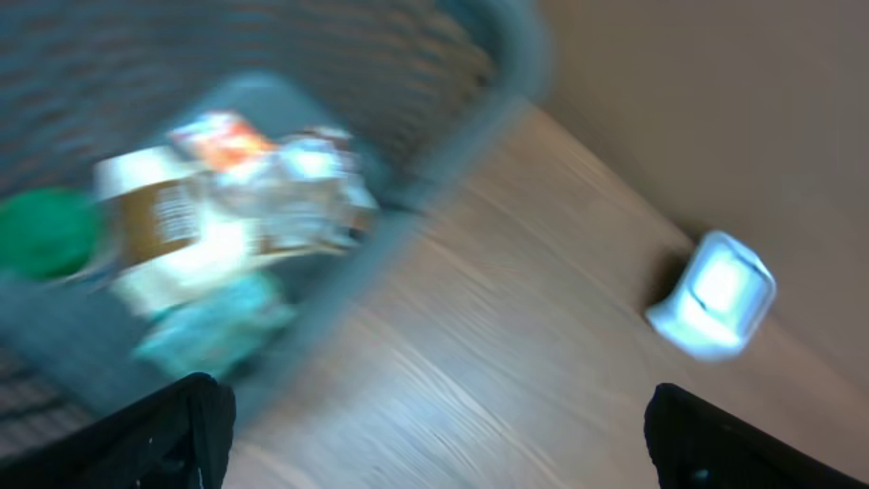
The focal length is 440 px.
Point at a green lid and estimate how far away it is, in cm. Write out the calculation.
Location: (49, 216)
Edge pixels: (50, 188), (50, 277)
Span in the image = 277 - 188 = 89 px
Real span ≈ 6.9 cm
Distance from the camera = focal length * real span / span in the image = 440 * 6.9 / 89 = 34.1 cm
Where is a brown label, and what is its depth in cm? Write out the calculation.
Location: (158, 212)
Edge pixels: (124, 229), (195, 211)
Span in the image = sqrt((195 - 124)^2 + (229 - 211)^2) = 73 px
Real span ≈ 6.6 cm
Distance from the camera = focal length * real span / span in the image = 440 * 6.6 / 73 = 39.8 cm
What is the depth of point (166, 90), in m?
0.410
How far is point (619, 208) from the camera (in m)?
0.618
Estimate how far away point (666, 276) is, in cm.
60.7
